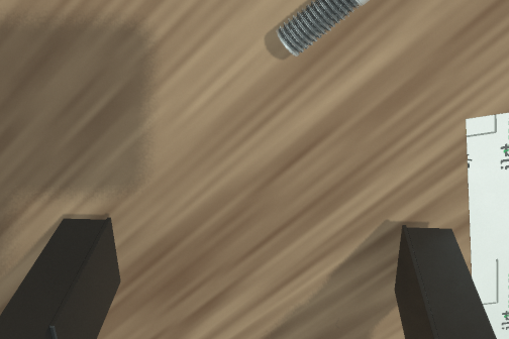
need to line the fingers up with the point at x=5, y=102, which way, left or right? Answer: left
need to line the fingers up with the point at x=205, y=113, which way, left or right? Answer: left
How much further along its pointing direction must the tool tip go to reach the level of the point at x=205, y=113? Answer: 6 millimeters
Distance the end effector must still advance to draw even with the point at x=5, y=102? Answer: 5 millimeters
